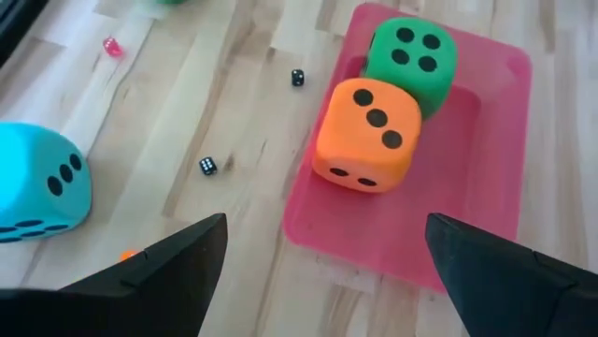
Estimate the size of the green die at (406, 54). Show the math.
Actual size: about 8.7 cm
Edge pixels: (374, 31), (450, 85)
Apparent size = sqrt((450 - 374)^2 + (85 - 31)^2) = 93 px
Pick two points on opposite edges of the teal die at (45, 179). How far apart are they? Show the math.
Actual size: about 9.4 cm
Edge pixels: (45, 128), (45, 236)
Apparent size = 236 - 128 = 108 px
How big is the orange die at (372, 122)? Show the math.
Actual size: about 9.8 cm
Edge pixels: (351, 187), (386, 83)
Apparent size = sqrt((386 - 351)^2 + (187 - 83)^2) = 110 px
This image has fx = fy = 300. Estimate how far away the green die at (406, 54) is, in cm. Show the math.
Distance from the camera = focal length * actual size / apparent size = 300 * 8.7 / 93 = 28.1 cm
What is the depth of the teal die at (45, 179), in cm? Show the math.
Distance from the camera = focal length * actual size / apparent size = 300 * 9.4 / 108 = 26.1 cm
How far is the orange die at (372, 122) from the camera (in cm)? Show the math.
Distance from the camera = focal length * actual size / apparent size = 300 * 9.8 / 110 = 26.7 cm
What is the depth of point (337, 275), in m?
0.289
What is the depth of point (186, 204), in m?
0.301
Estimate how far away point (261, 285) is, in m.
0.282
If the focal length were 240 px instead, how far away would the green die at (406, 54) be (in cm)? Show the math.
Distance from the camera = focal length * actual size / apparent size = 240 * 8.7 / 93 = 22.5 cm
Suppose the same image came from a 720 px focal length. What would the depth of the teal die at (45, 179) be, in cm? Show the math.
Distance from the camera = focal length * actual size / apparent size = 720 * 9.4 / 108 = 62.7 cm
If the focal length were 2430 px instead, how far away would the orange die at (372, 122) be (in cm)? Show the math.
Distance from the camera = focal length * actual size / apparent size = 2430 * 9.8 / 110 = 216.5 cm
